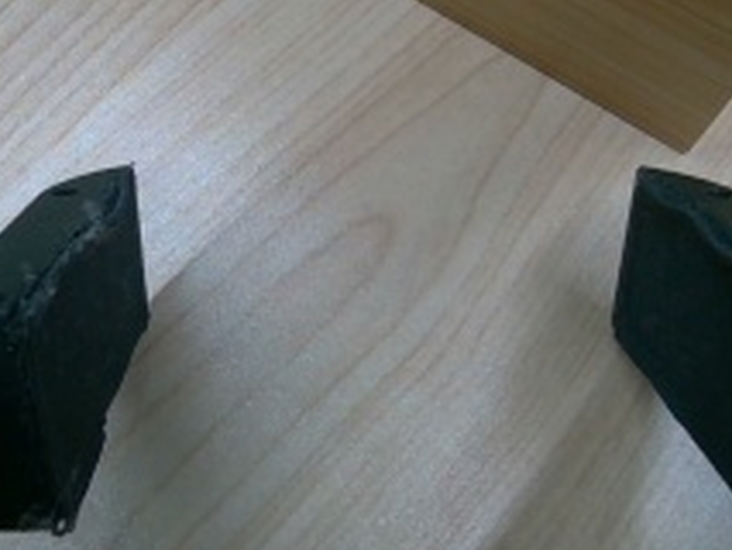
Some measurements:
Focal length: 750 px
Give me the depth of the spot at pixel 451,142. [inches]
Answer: 4.6
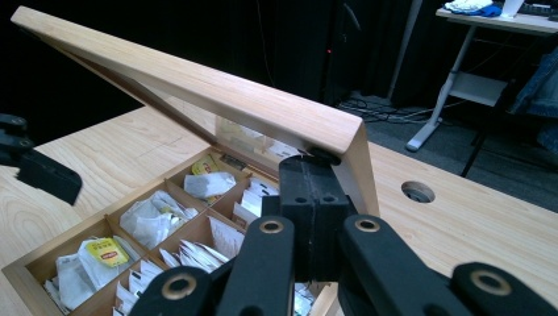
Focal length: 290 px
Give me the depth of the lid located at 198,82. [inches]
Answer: 4.1
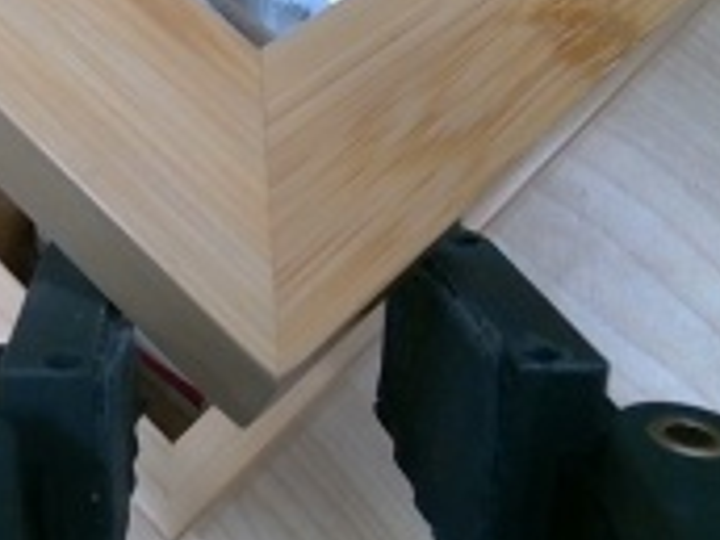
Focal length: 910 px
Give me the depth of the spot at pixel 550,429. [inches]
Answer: 3.0
